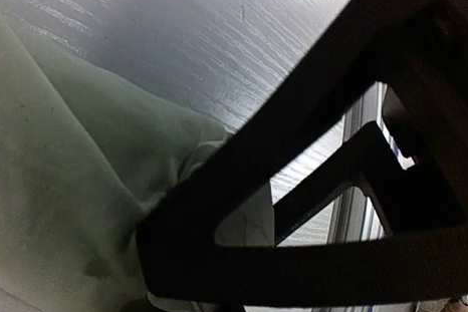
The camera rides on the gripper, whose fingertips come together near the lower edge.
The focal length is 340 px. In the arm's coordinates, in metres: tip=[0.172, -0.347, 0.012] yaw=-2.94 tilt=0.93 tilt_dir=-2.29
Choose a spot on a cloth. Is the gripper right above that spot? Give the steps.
Cloth: pixel (32, 157)
Where the gripper would land: (190, 296)
Gap right in the image ~ -0.047 m
Gap up in the image ~ 0.044 m
Image right, in the arm's axes = (cos(yaw), sin(yaw)) = (cos(-2.94), sin(-2.94)) = (-0.980, -0.200)
Image up, in the arm's axes = (-sin(yaw), cos(yaw)) = (0.200, -0.980)
Move = gap right * image right + gap up * image up = -0.047 * (-0.980, -0.200) + 0.044 * (0.200, -0.980) = (0.055, -0.034) m
Goal = tip + move = (0.172, -0.347) + (0.055, -0.034) = (0.227, -0.381) m
Length of the move = sqrt(0.055**2 + (-0.034)**2) = 0.065 m
Lined up (within 0.02 m)? 0.065 >= 0.02, so no
